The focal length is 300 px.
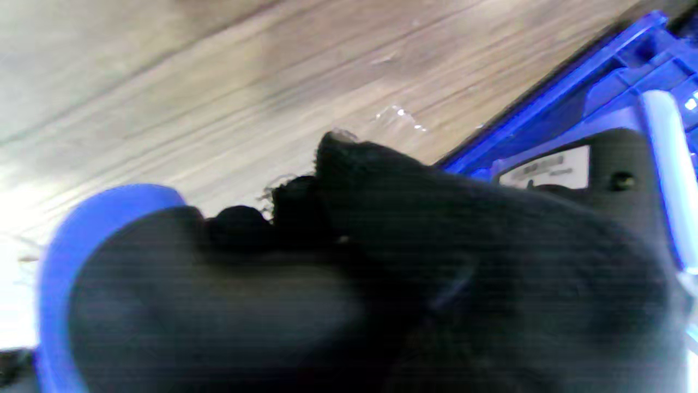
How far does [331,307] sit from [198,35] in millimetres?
74

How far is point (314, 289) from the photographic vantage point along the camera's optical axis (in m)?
0.068

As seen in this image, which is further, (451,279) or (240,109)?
(240,109)

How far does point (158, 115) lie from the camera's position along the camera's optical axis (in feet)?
0.287

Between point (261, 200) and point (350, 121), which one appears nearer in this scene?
point (350, 121)

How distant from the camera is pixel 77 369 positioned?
0.057 metres

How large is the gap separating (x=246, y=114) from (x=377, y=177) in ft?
0.184

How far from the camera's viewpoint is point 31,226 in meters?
0.098

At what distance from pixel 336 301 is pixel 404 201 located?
0.096 ft

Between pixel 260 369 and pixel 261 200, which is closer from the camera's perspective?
pixel 260 369

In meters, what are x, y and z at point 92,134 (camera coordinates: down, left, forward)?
(-0.016, 0.073, 0.082)

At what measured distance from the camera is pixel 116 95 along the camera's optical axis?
76 mm

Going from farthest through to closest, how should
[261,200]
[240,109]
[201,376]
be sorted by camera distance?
1. [261,200]
2. [240,109]
3. [201,376]

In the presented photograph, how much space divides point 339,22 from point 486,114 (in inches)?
7.03

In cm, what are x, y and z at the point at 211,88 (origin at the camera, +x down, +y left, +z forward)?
(-3.1, 4.3, 8.9)

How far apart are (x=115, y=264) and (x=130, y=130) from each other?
4.3 centimetres

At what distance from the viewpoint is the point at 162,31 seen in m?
0.069

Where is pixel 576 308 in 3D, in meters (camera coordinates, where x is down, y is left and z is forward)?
(0.024, -0.046, 0.062)

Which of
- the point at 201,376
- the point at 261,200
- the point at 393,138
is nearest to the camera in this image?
the point at 201,376

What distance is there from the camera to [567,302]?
2.44 inches

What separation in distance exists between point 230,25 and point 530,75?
20.8 centimetres

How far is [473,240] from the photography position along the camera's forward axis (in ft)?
0.221

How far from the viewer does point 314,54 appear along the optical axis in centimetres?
9.8
